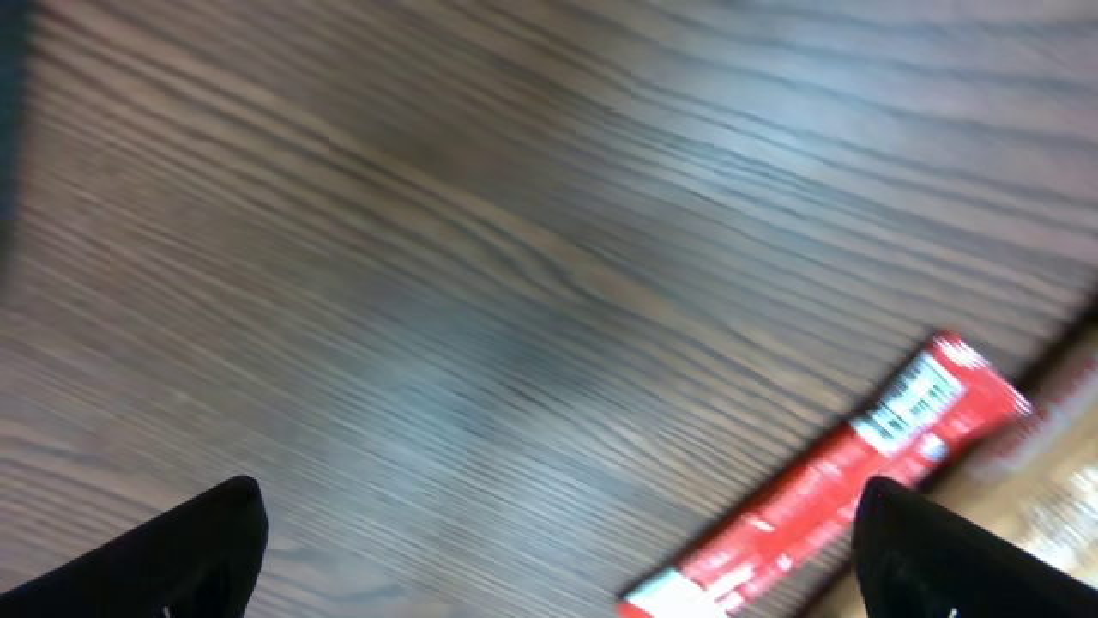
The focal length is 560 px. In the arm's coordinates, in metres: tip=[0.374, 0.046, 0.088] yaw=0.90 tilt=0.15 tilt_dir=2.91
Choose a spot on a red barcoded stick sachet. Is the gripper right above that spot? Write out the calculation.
Red barcoded stick sachet: at (947, 402)
Spot straight below the gripper: (567, 321)
Error right in the image ≈ 0.125 m
Error up in the image ≈ -0.022 m
Image right, in the arm's axes = (cos(yaw), sin(yaw)) = (cos(0.90), sin(0.90)) = (0.622, 0.783)
Image up, in the arm's axes = (-sin(yaw), cos(yaw)) = (-0.783, 0.622)
Move = error right · image right + error up · image up = 0.125 · (0.622, 0.783) + (-0.022) · (-0.783, 0.622) = (0.095, 0.084) m
Goal = tip + move = (0.374, 0.046) + (0.095, 0.084) = (0.469, 0.130) m
Length of the move = √(0.095² + 0.084²) = 0.127 m
Lined up (within 0.02 m)? 0.127 ≥ 0.02, so no
